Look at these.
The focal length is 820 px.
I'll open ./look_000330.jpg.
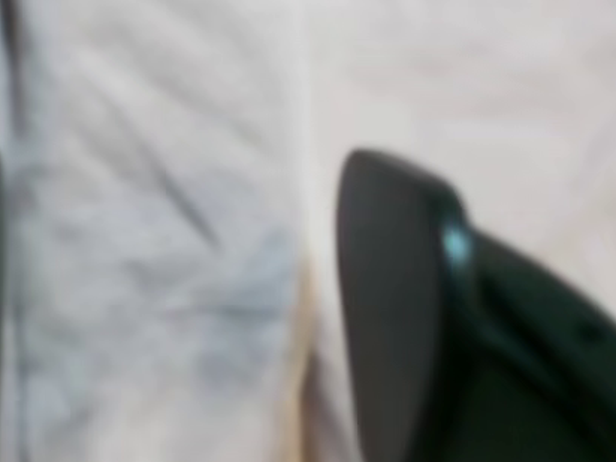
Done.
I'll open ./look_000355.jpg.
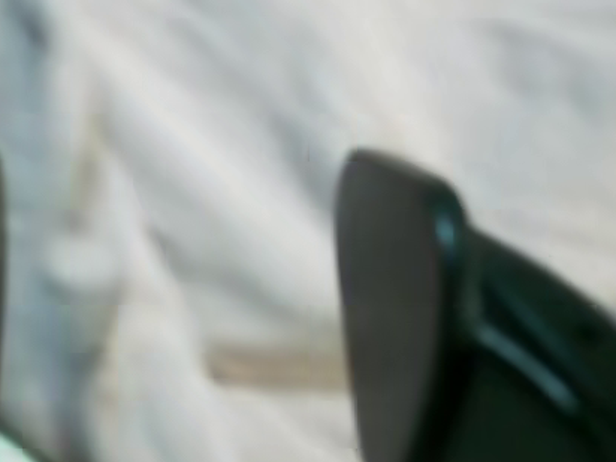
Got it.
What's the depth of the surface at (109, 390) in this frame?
~15.7 centimetres.
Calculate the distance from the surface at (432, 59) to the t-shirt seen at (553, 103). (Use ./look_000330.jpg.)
~2.7 centimetres.
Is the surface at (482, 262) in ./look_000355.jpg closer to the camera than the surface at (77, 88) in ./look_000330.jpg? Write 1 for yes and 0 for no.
1
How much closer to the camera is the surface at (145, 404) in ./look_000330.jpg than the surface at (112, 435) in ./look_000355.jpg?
2.4 centimetres.
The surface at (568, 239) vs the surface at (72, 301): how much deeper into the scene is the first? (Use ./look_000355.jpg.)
~4.5 centimetres.
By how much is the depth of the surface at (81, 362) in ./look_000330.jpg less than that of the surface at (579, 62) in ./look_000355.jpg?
9.1 centimetres.
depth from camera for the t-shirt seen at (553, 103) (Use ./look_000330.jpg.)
~17.8 centimetres.
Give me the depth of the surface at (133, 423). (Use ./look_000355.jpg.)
~15.7 centimetres.
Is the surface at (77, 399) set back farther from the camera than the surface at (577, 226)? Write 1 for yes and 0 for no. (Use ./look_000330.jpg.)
0
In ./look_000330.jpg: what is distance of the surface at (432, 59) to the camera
~17.1 centimetres.
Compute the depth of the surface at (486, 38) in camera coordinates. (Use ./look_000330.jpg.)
~17.6 centimetres.
